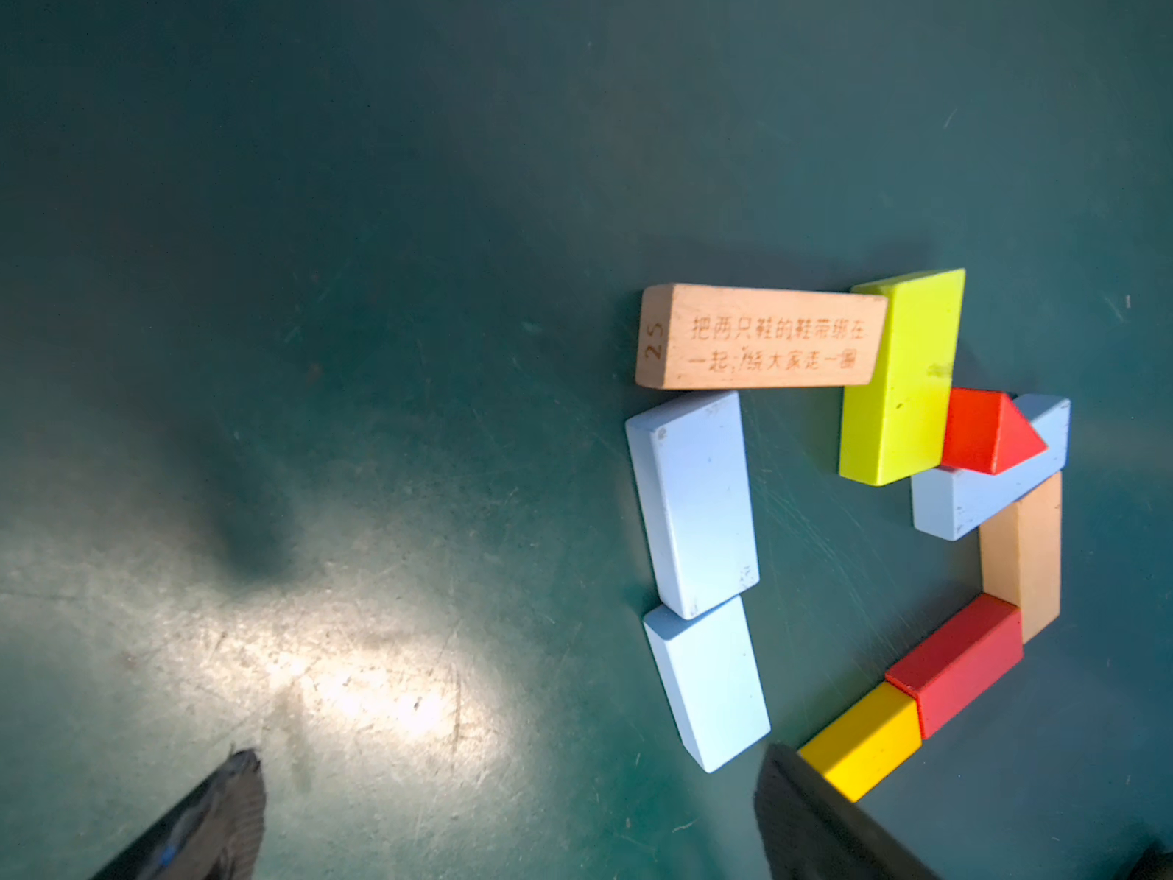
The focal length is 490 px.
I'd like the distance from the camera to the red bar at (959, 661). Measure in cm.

20.2cm

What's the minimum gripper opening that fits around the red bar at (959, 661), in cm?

3.1cm

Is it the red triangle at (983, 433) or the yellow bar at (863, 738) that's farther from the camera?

the yellow bar

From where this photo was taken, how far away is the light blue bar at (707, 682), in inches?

6.3in

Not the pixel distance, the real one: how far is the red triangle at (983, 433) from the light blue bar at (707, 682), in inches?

4.5in

